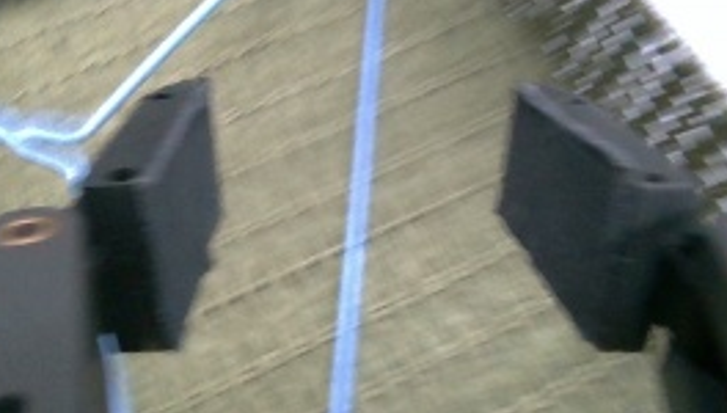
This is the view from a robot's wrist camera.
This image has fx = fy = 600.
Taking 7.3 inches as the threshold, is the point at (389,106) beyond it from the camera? Yes
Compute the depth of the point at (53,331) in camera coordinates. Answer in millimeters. The point at (53,331) sits about 60 millimeters away.
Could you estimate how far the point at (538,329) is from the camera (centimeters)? Its depth is about 21.8 centimeters.
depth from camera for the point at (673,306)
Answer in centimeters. Depth: 8.3 centimeters.
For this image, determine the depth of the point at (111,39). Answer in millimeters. Around 256 millimeters.
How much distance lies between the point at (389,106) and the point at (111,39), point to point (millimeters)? ~126 millimeters
